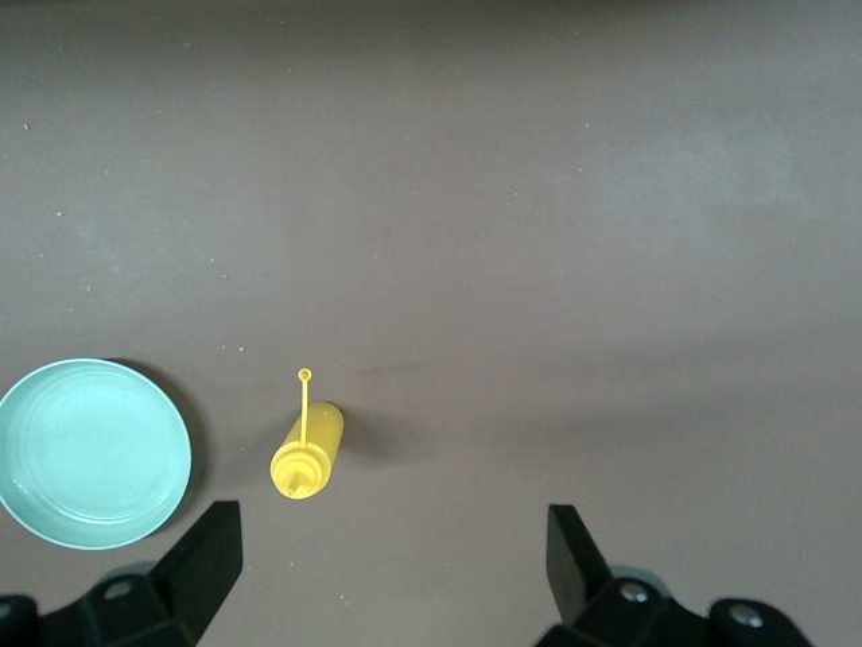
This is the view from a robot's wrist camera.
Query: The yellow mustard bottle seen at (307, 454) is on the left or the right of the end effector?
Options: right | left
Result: left
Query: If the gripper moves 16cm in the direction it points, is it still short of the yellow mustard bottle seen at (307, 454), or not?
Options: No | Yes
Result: Yes
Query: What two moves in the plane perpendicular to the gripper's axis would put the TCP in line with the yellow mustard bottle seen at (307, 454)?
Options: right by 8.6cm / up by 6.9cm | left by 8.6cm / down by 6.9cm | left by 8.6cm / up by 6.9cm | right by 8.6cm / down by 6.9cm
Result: left by 8.6cm / down by 6.9cm
